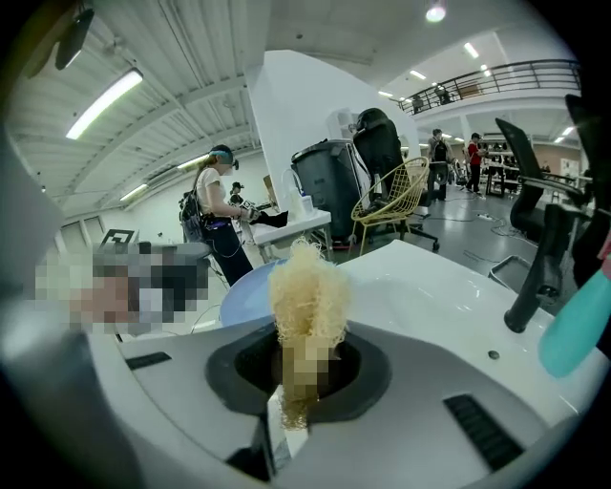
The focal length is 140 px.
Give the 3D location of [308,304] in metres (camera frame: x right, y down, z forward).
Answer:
(0.003, 0.033, 0.073)

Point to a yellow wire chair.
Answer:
[395, 196]

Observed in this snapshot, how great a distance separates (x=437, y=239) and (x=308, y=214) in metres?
1.126

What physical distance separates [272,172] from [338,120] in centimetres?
167.5

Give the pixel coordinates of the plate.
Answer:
(242,292)

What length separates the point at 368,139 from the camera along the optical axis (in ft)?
3.003

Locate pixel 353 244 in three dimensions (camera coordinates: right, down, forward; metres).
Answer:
(0.500, 0.012, 1.408)

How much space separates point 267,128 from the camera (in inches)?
53.22

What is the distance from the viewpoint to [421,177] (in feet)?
1.573

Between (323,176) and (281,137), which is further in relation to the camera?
(281,137)

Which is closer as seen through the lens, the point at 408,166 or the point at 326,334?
the point at 326,334

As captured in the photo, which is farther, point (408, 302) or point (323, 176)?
point (323, 176)

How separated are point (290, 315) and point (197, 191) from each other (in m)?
1.162

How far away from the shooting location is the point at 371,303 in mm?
284

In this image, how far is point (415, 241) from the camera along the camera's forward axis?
114.3cm

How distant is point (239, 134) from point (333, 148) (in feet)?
10.596

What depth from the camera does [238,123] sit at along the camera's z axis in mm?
2686

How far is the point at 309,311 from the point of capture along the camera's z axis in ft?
0.239

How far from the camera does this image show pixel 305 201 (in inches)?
37.22

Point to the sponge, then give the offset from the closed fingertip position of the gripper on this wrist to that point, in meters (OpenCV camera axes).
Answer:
(308, 296), offset (0.010, -0.025, -0.033)
